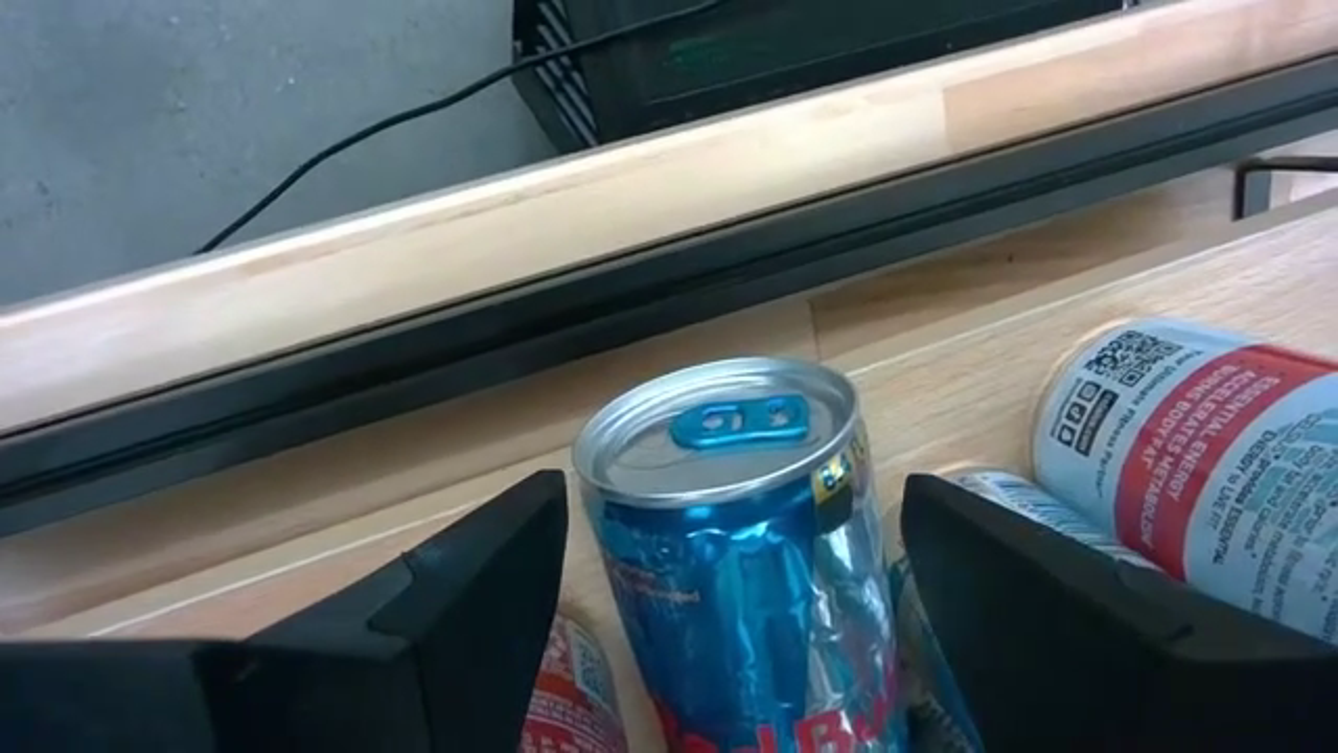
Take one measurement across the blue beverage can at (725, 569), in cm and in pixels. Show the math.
Actual size ≈ 4.7 cm
Edges: (611, 587), (882, 545)
Size in pixels = √((882 − 611)² + (587 − 545)²) = 274 px
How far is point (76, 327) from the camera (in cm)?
15.1
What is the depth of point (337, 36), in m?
0.83
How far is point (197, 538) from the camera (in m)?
0.17
